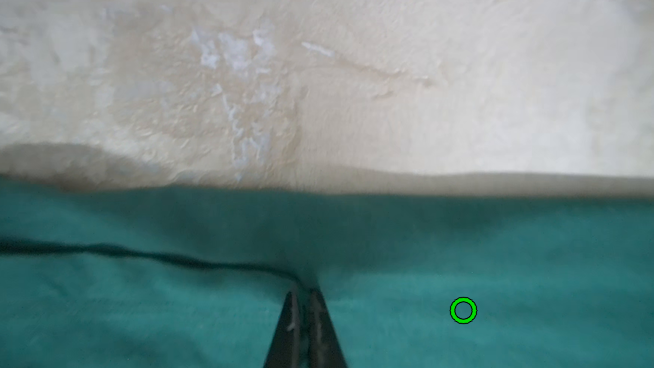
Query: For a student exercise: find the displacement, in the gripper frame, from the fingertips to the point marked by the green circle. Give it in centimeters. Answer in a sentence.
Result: The fingertips need to go 6.2 cm right, 0.4 cm down and 0.1 cm back.
